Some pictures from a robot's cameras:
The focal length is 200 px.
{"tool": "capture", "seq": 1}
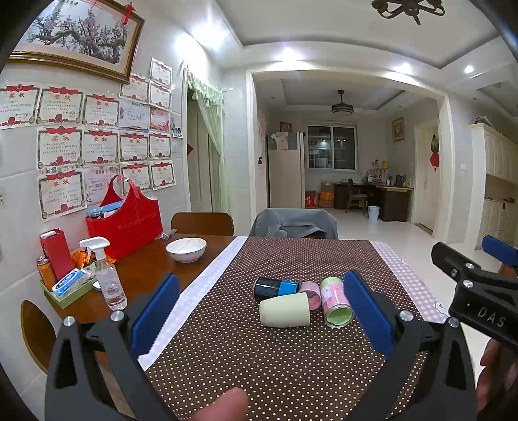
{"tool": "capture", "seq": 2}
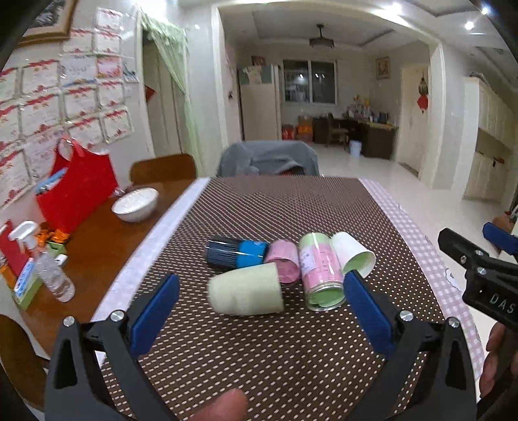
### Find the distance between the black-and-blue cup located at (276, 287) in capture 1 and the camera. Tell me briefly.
The camera is 47.7 centimetres from the black-and-blue cup located at (276, 287) in capture 1.

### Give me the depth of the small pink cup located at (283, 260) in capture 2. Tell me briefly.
About 31.4 centimetres.

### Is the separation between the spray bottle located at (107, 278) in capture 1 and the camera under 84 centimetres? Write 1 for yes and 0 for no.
1

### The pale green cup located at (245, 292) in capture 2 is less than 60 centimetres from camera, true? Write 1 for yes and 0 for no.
1

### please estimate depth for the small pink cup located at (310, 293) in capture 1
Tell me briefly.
Looks like 43.5 centimetres.

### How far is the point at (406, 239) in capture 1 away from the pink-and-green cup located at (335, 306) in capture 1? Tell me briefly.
The distance is about 313.1 centimetres.

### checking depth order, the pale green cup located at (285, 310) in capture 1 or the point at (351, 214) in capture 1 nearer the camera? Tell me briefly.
The pale green cup located at (285, 310) in capture 1, it seems.

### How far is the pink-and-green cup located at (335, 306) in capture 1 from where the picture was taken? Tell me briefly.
I'd estimate 38.0 centimetres.

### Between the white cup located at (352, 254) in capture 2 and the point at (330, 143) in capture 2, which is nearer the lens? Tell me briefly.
That's the white cup located at (352, 254) in capture 2.

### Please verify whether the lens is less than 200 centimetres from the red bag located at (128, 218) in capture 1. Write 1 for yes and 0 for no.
1

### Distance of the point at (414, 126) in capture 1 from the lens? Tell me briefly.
285.9 centimetres.

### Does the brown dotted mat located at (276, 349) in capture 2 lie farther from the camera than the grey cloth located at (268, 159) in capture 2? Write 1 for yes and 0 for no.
0

